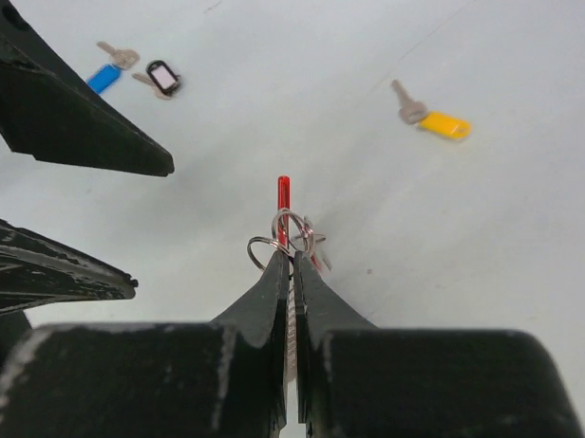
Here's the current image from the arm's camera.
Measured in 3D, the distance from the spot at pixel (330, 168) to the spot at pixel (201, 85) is 16.0 cm.
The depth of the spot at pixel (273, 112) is 36.3 cm.
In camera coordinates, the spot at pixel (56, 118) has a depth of 16.2 cm.
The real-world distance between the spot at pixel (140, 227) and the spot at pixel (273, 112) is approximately 16.5 cm.
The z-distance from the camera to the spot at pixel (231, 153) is 35.0 cm.
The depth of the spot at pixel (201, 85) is 37.7 cm.
